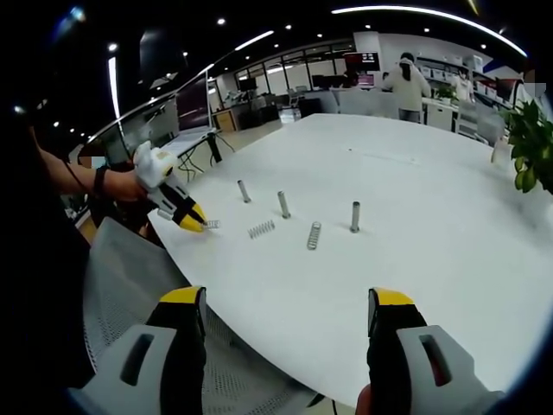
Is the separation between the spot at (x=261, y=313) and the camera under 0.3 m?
yes

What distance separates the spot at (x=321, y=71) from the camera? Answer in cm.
447.3 cm

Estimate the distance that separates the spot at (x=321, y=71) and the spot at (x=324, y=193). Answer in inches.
240.3 in

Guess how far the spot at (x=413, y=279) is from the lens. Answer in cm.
20.1 cm

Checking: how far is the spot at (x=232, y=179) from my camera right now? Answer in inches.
22.2 in

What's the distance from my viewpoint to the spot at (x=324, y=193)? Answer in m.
0.403 m

